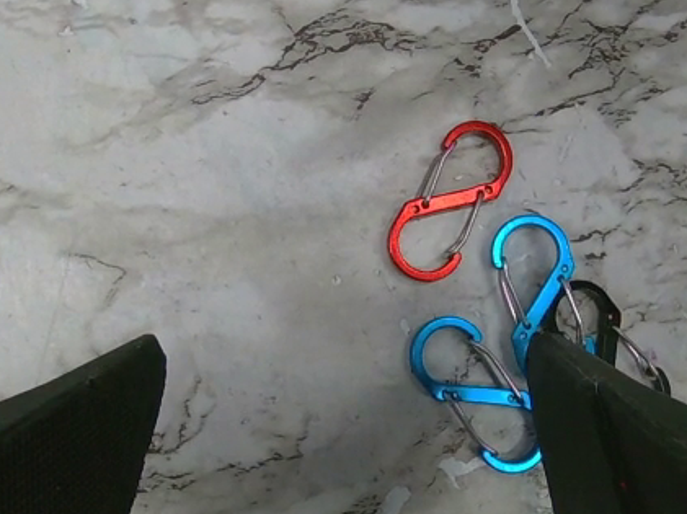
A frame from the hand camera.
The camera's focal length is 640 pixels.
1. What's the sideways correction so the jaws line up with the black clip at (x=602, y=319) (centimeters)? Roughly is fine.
right by 8
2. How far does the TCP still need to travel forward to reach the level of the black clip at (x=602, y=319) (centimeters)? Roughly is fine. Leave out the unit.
3
